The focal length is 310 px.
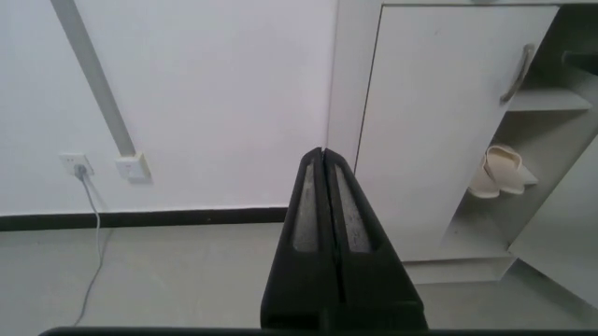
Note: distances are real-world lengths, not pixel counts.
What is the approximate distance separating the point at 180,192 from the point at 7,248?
52.3 centimetres

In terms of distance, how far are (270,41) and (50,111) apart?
528mm

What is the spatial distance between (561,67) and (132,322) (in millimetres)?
1067

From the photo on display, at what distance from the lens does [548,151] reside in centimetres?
61.7

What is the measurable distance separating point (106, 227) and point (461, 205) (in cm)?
103.3

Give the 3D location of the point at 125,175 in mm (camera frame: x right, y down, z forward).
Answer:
(-442, 10, 777)

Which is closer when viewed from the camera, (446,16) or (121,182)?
(446,16)

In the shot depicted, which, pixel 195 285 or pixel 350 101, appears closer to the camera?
pixel 350 101

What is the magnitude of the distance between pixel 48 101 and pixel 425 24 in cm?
78.1

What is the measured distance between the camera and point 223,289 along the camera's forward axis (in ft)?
2.588

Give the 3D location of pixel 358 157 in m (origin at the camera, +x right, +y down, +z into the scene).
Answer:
(0.104, -0.024, 0.521)

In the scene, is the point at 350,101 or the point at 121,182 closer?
the point at 350,101

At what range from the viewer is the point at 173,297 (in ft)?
2.531

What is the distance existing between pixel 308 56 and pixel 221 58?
18.7cm

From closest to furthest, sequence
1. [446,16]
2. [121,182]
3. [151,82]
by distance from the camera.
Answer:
[446,16] → [151,82] → [121,182]

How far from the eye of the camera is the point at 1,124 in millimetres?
699

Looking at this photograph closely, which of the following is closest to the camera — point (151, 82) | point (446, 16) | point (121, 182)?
point (446, 16)

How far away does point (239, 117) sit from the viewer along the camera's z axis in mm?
730

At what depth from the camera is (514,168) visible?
67.2cm

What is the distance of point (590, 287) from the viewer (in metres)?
0.609

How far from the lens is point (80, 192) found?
0.828 metres

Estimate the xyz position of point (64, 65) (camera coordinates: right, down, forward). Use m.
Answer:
(-0.490, -0.222, 0.633)

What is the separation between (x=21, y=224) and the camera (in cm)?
87.1
